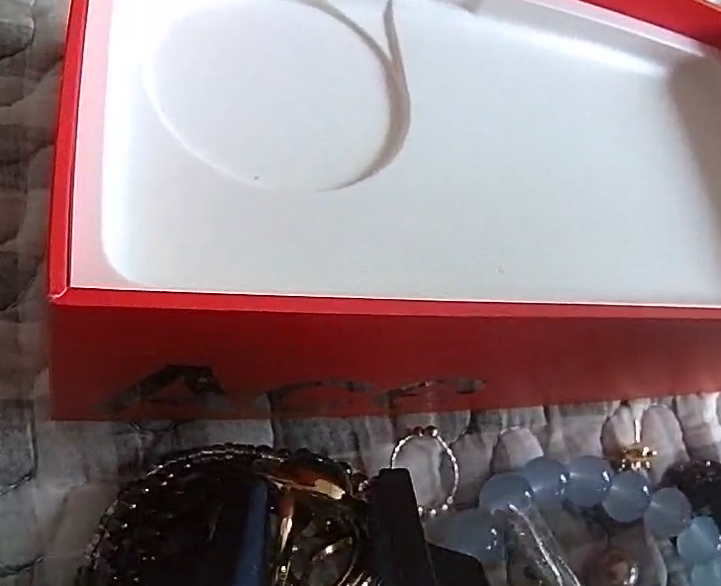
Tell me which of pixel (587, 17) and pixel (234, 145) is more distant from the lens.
pixel (587, 17)
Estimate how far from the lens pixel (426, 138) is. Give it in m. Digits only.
0.141
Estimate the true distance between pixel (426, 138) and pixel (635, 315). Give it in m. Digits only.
0.055
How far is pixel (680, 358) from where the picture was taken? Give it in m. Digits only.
0.146
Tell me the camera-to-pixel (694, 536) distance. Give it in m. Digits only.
0.153
